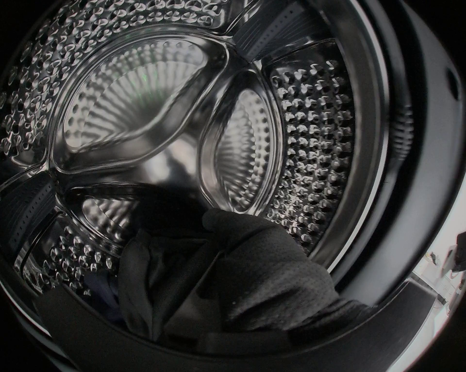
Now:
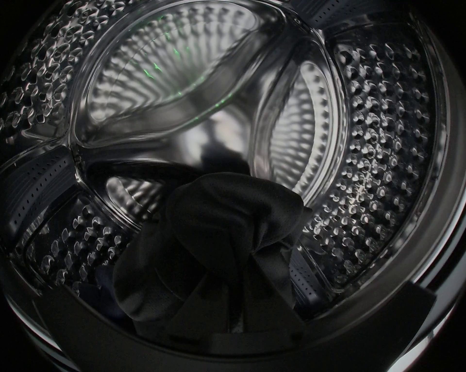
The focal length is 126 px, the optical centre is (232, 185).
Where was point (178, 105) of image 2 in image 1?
[142, 137]
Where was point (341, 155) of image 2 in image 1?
[282, 160]
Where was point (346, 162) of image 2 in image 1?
[288, 166]
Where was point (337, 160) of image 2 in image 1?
[280, 165]
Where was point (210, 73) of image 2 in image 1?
[165, 110]
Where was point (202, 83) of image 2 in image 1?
[159, 119]
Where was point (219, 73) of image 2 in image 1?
[172, 109]
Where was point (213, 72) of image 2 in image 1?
[167, 110]
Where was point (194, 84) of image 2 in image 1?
[154, 120]
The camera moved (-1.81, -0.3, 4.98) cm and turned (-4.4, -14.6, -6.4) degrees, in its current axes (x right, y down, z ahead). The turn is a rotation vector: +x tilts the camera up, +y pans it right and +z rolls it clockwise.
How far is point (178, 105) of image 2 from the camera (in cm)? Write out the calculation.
Match in image 1: (142, 137)
Lens distortion: too large to triangulate
Estimated depth ≈ 11.9 cm
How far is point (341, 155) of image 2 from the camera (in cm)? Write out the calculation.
Match in image 1: (282, 160)
Lens distortion: too large to triangulate
Estimated depth ≈ 20.3 cm
